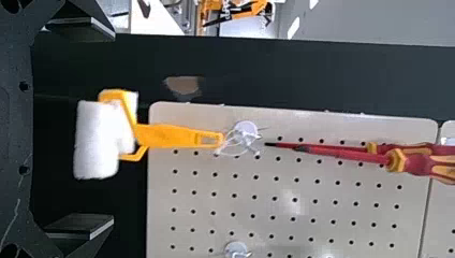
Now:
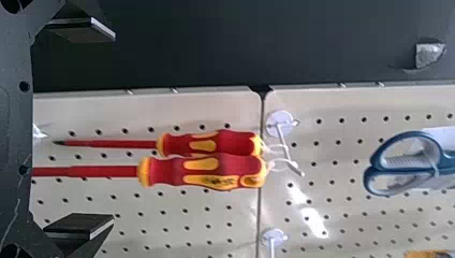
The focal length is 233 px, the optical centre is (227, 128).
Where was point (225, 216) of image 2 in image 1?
[390, 235]
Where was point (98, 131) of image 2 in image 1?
[300, 139]
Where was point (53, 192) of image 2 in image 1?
[246, 188]
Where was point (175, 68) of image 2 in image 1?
[357, 97]
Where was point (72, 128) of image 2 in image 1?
[281, 134]
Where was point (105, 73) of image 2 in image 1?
[302, 96]
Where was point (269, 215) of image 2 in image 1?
[434, 242]
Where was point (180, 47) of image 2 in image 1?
[364, 82]
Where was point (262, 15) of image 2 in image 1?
[432, 63]
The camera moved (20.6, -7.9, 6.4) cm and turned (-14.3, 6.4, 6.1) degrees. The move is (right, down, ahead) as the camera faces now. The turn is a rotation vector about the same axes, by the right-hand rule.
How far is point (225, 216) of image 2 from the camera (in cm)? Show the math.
Match in image 1: (390, 235)
Lens distortion: small
Corrected for the turn = (390, 235) rotated by (14.3, -6.4, -6.1) degrees = (351, 152)
Parallax in x = 351 − 225 = 126 px
Pixels from centre = 351 − 227 = 124 px
Depth = (focal length × move right − pixels from centre × move ahead) ÷ parallax = (233 × 20.6 − 124 × 6.4) ÷ 126 = (4799.8 − 793.6) ÷ 126 = 4006.2 ÷ 126 = 31.8 cm
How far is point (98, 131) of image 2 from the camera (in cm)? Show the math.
Match in image 1: (300, 139)
Lens distortion: small
Corrected for the turn = (300, 139) rotated by (14.3, -6.4, -6.1) degrees = (271, 74)
Parallax in x = 271 − 98 = 173 px
Pixels from centre = 271 − 227 = 44 px
Depth = (focal length × move right − pixels from centre × move ahead) ÷ parallax = (233 × 20.6 − 44 × 6.4) ÷ 173 = (4799.8 − 281.6) ÷ 173 = 4518.2 ÷ 173 = 26.1 cm
